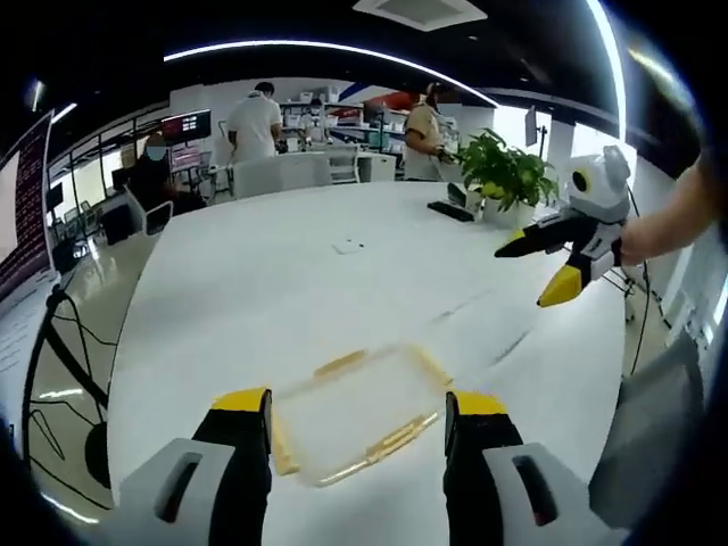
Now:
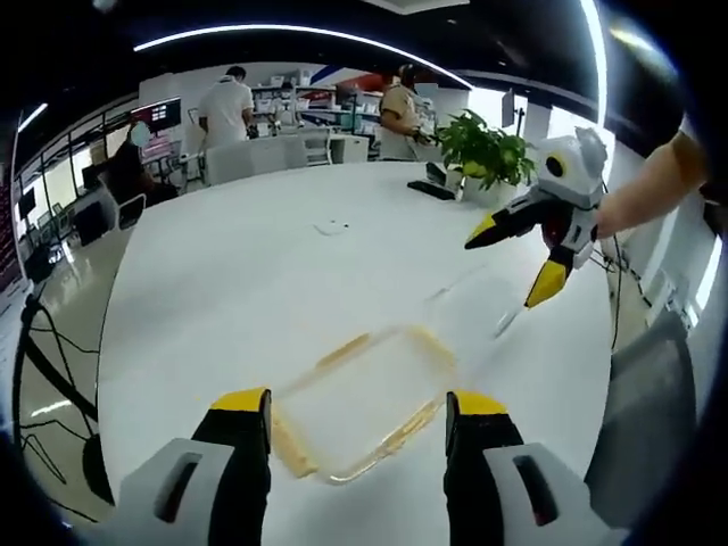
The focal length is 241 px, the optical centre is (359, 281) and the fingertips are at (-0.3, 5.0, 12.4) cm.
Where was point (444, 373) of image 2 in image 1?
[438, 391]
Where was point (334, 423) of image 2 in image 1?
[323, 429]
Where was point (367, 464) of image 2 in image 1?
[349, 469]
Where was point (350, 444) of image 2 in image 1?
[336, 449]
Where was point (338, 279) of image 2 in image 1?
[347, 296]
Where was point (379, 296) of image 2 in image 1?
[383, 315]
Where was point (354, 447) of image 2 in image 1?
[338, 451]
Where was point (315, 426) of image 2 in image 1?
[304, 429]
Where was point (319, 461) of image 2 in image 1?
[301, 460]
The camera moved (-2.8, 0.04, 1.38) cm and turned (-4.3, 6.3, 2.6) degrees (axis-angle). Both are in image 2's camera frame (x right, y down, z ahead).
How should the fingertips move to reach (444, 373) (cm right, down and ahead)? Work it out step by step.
Same point in image 1: (438, 391)
Lens distortion: significant, but it mostly cancels in the depth
With the camera's turn undone = (438, 391) rotated by (4.3, -6.3, -2.6) degrees = (412, 364)
Parallax in x = 412 - 444 = -32 px
Pixels from centre = 412 - 359 = 53 px
Depth = (focal length · move right - pixels from centre · move ahead) / parallax = (241 · (-2.8) - 53 · 1.38) / (-32) = (-674.8 - 73.14) / (-32) = -747.94 / (-32) = 23.4 cm
Right of the camera ≈ 9.1 cm
Down from the camera ≈ 9.8 cm
From the fingertips = (right, down, depth) - fingertips = (9.1, 9.8, 23.4) - (-0.3, 5.0, 12.4) = (9.4, 4.8, 11.0) cm
If I closed now, would that point be between the fingertips? no
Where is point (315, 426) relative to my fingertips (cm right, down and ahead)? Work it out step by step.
Same point in image 1: (304, 429)
Lens distortion: significant, but it mostly cancels in the depth
With the camera's turn undone = (304, 429) rotated by (4.3, -6.3, -2.6) degrees = (285, 412)
Parallax in x = 285 - 315 = -30 px
Pixels from centre = 285 - 359 = -74 px
Depth = (focal length · move right - pixels from centre · move ahead) / parallax = (241 · (-2.8) - (-74) · 1.38) / (-30) = (-674.8 - (-102.12)) / (-30) = -572.68 / (-30) = 19.1 cm
Right of the camera ≈ -4.1 cm
Down from the camera ≈ 13.3 cm
From the fingertips = (right, down, depth) - fingertips = (-4.1, 13.3, 19.1) - (-0.3, 5.0, 12.4) = (-3.8, 8.3, 6.7) cm
If I closed now, would that point be between the fingertips? no
